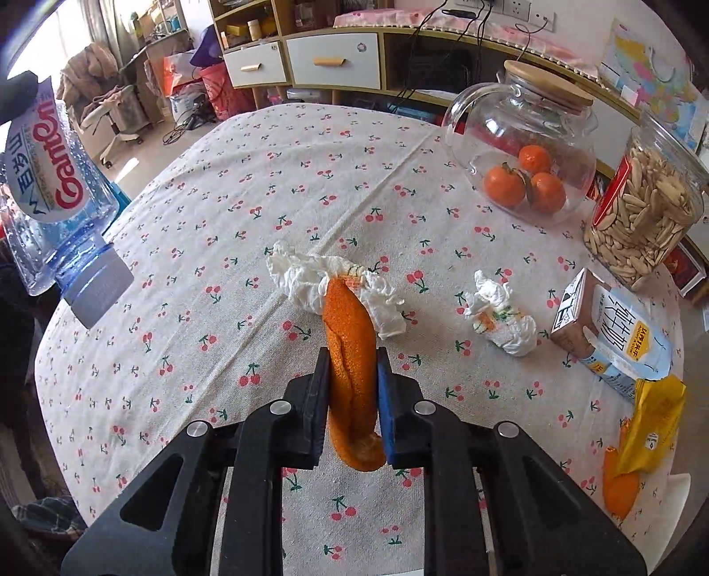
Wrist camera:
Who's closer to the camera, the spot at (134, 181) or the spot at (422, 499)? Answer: the spot at (422, 499)
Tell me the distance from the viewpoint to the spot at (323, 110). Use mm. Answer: ~332 millimeters
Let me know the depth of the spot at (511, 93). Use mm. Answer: ~145 millimeters
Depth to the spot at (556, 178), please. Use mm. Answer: ~171 millimeters
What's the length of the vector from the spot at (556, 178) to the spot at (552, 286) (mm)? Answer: ~95 millimeters
